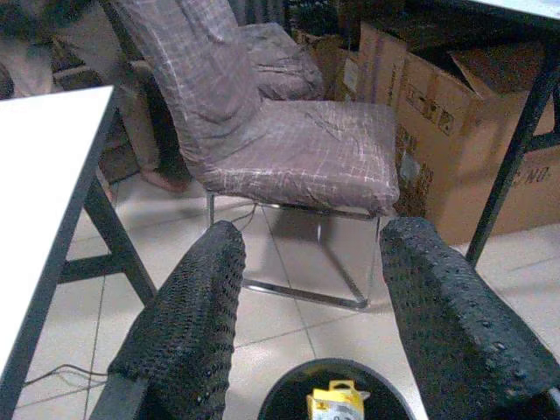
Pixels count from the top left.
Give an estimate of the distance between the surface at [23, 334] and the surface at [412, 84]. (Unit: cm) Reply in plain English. Looks like 103.8 cm.
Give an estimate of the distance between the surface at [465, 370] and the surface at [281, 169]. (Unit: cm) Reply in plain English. Looks like 72.5 cm.
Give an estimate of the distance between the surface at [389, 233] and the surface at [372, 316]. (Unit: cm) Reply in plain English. Looks like 93.0 cm.
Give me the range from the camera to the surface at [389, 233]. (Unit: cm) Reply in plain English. 9.6 cm or so.
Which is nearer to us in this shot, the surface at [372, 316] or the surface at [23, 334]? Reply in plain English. the surface at [23, 334]
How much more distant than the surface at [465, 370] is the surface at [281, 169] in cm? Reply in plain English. It's 71.5 cm deeper.
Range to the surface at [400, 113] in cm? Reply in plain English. Close to 109.0 cm.
